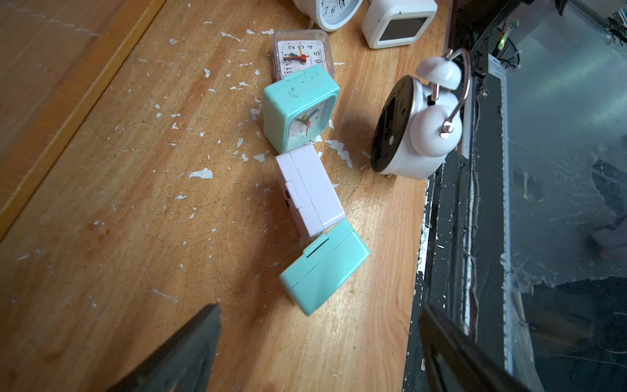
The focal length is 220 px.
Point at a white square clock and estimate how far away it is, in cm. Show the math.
Location: (395, 23)
Opposite edges: (361, 24), (428, 24)
Size in the image = 428 - 361 = 67 px
Real size ≈ 9.1 cm
Distance = focal length * real size / size in the image = 220 * 9.1 / 67 = 29.9 cm
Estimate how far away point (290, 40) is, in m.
0.236
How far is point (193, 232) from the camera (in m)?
0.181
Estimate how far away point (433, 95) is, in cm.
16.9
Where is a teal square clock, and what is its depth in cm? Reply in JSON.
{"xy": [301, 98], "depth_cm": 17.5}
